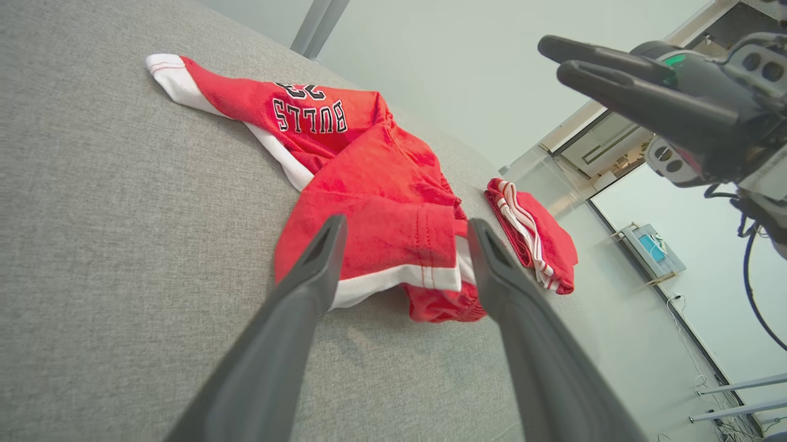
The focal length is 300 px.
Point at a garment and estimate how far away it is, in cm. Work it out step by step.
Location: (542, 243)
Edge pixels: (487, 185), (573, 280)
Apparent size = √((573 − 487)² + (280 − 185)²) = 128 px
True size ≈ 17.7 cm
Depth = focal length × true size ÷ apparent size = 300 × 17.7 ÷ 128 = 41.5 cm
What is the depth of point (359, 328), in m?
0.195
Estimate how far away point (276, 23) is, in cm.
59.3
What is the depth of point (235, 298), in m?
0.155
